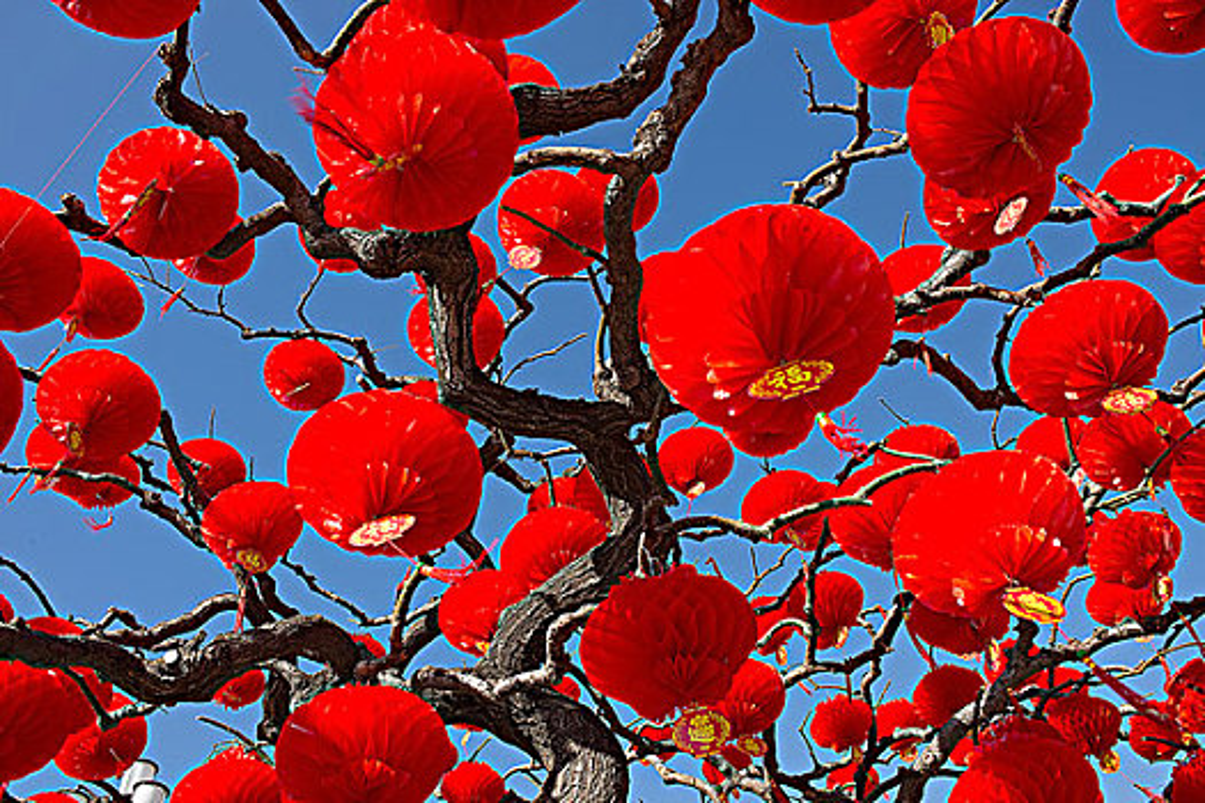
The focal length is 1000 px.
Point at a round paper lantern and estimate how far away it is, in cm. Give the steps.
Location: (767, 322)
Edges: (659, 375), (880, 267)
Apparent size = √((880 − 659)² + (375 − 267)²) = 246 px
True size ≈ 32.2 cm
Distance from the camera = focal length × true size ÷ apparent size = 1000 × 32.2 ÷ 246 = 130.9 cm
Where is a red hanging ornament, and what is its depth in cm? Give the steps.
Location: (386, 473)
Edges: (290, 455), (480, 492)
Apparent size = √((480 − 290)² + (492 − 455)²) = 194 px
True size ≈ 32.8 cm
Distance from the camera = focal length × true size ÷ apparent size = 1000 × 32.8 ÷ 194 = 169.1 cm
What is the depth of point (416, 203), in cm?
144.6
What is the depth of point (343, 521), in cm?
166.6
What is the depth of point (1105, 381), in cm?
204.3
